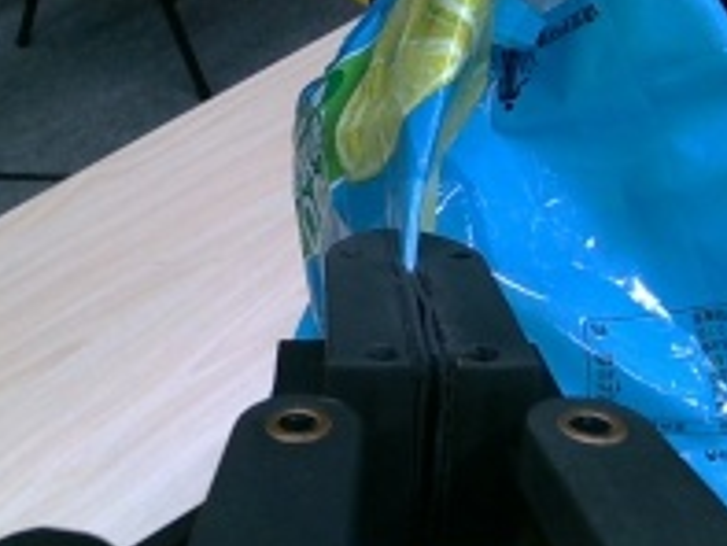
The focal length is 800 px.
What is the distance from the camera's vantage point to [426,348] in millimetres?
86

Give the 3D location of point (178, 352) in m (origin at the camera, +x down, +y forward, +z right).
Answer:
(0.042, 0.423, -0.098)

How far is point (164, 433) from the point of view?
394 millimetres

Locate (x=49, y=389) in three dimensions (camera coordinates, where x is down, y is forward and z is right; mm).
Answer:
(60, 408, -162)

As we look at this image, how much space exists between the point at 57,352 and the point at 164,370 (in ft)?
0.199

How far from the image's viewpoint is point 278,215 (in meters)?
0.480

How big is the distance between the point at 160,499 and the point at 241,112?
0.270 m

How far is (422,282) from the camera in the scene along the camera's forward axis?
98mm

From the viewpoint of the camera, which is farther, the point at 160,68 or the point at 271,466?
the point at 160,68

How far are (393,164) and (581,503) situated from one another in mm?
61

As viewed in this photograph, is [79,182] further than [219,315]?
Yes

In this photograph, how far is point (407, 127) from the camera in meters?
0.107

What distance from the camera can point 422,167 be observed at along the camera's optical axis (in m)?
0.105

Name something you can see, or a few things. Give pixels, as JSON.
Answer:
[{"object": "bag", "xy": [625, 208]}]

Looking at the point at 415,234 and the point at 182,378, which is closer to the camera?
the point at 415,234

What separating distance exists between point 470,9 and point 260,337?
338 millimetres

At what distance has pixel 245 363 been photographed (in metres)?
0.418

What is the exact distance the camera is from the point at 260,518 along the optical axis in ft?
0.199
